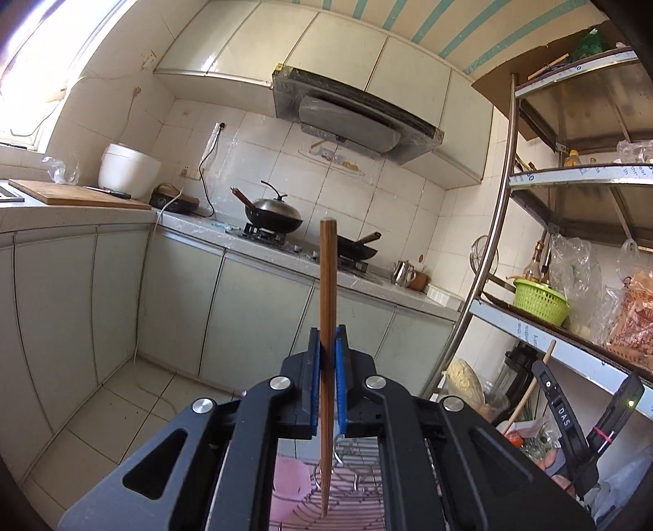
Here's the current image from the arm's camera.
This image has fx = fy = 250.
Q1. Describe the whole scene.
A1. A gripper holds a slender wooden stick upright above a wire rack in a tiled kitchen. Behind it, a counter with pale cabinets holds a stove with dark pans beneath a range hood, along with a white container and a wooden board. On the right, metal shelves hold a green basket, plastic bags and various kitchen items.

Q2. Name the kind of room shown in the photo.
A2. A kitchen.

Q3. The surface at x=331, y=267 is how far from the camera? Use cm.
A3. 10.7

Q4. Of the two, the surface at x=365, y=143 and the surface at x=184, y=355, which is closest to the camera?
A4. surface at x=184, y=355

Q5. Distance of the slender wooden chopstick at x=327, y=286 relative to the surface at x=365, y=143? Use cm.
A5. 156.3

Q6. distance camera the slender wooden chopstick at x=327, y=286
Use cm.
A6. 10.8

